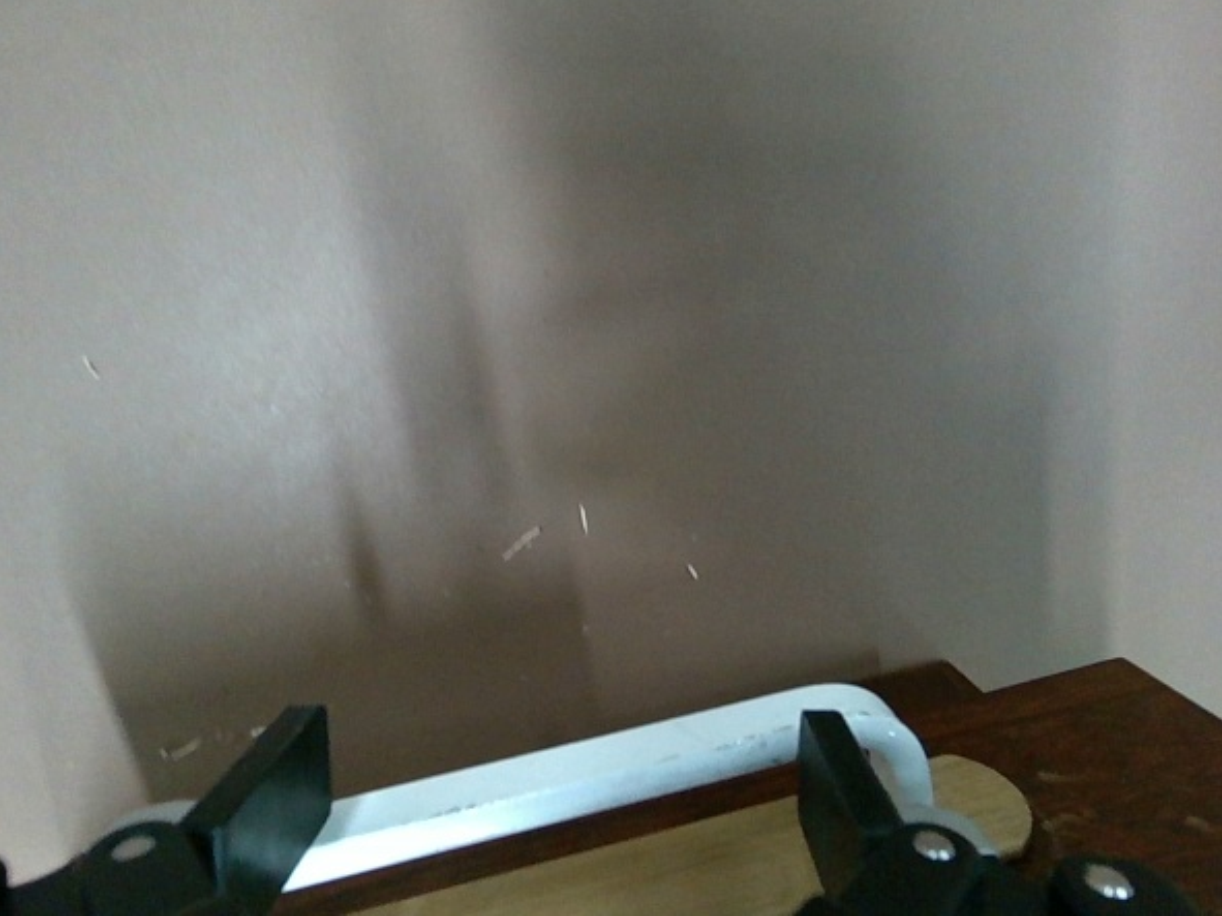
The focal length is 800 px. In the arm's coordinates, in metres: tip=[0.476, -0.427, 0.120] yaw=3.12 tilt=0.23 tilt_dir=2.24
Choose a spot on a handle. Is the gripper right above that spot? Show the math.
Handle: at (631, 768)
Spot straight below the gripper: (566, 731)
Gap right in the picture ≈ 0.012 m
Gap up in the picture ≈ -0.003 m
Picture right, in the arm's axes = (cos(yaw), sin(yaw)) = (cos(3.12), sin(3.12)) = (-1.000, 0.022)
Picture up, in the arm's axes = (-sin(yaw), cos(yaw)) = (-0.022, -1.000)
Move = gap right × picture right + gap up × picture up = 0.012 × (-1.000, 0.022) + (-0.003) × (-0.022, -1.000) = (-0.012, 0.003) m
Goal = tip + move = (0.476, -0.427) + (-0.012, 0.003) = (0.464, -0.424) m
Distance to move = √((-0.012)² + 0.003²) = 0.012 m
Lined up (within 0.02 m)? 0.012 < 0.02, so yes
